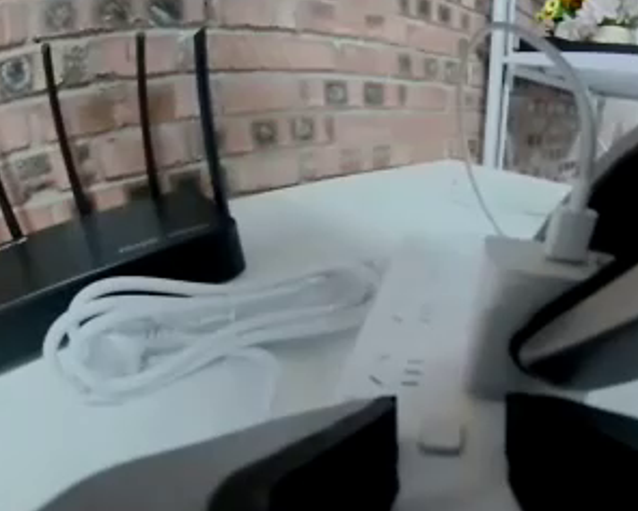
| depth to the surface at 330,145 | 0.54 meters |
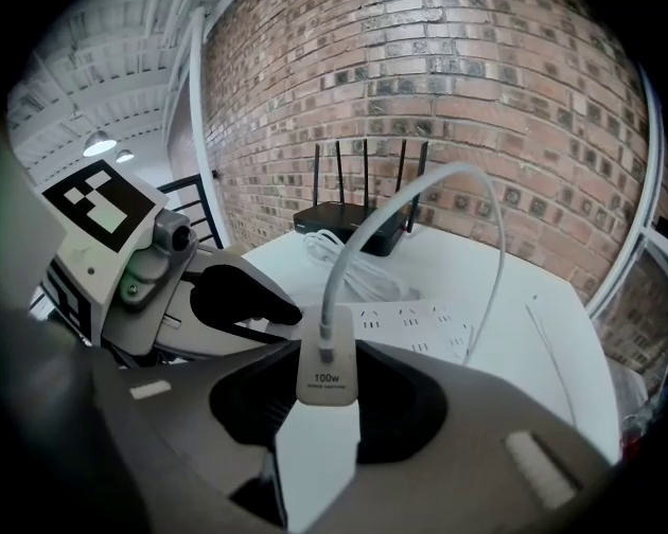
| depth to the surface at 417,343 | 0.13 meters |
